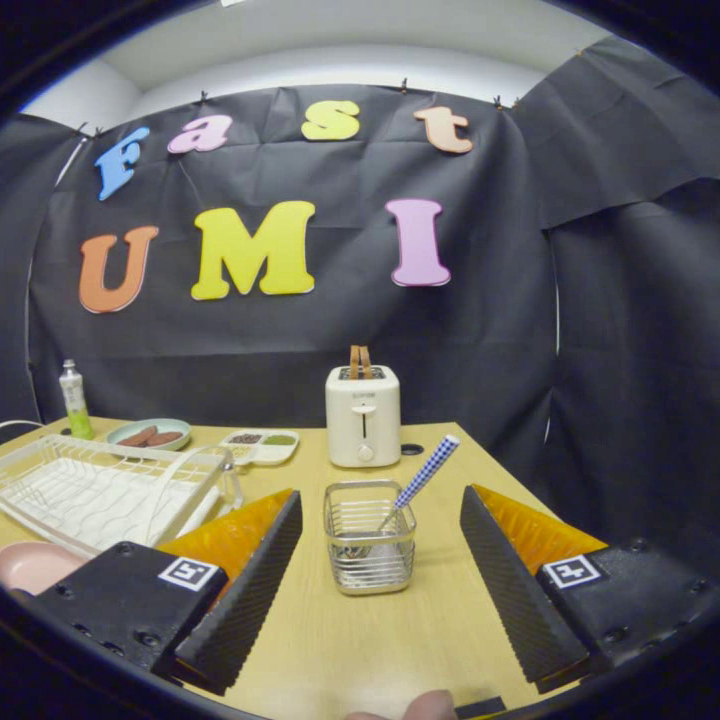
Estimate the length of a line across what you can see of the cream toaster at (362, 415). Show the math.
Real size ≈ 11.9 cm
Endpoints: (326, 417), (399, 415)
Size in the image = √((399 − 326)² + (417 − 415)²) = 73 px
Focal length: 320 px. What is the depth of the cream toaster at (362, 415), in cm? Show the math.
Distance = focal length × real size ÷ size in the image = 320 × 11.9 ÷ 73 = 52.2 cm
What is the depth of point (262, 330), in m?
0.81
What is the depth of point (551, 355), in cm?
90.0
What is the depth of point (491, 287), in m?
0.89
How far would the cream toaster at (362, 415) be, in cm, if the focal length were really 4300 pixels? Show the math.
Distance = focal length × real size ÷ size in the image = 4300 × 11.9 ÷ 73 = 701.0 cm
